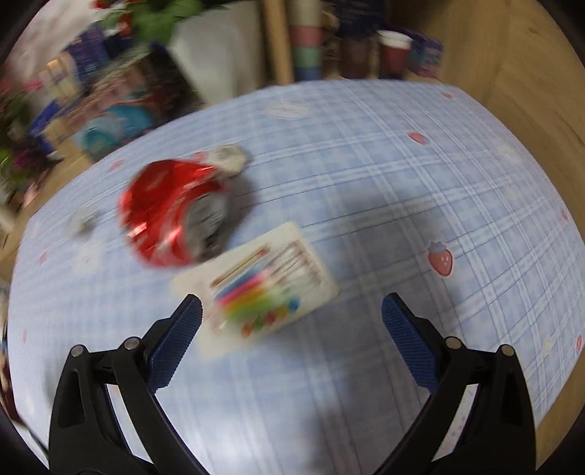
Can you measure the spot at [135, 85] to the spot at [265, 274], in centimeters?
The spot at [135, 85] and the spot at [265, 274] are 37 cm apart.
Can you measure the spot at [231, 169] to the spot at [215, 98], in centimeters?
The spot at [231, 169] and the spot at [215, 98] are 21 cm apart.
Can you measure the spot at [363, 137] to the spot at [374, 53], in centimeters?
The spot at [363, 137] and the spot at [374, 53] are 28 cm apart.
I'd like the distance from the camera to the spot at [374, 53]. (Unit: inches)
From the lens, the spot at [374, 53] is about 13 in away.
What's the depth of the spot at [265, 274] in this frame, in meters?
The range from the camera to the spot at [265, 274] is 0.16 m.
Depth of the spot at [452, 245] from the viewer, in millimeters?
Looking through the camera, the spot at [452, 245] is about 157 mm away.
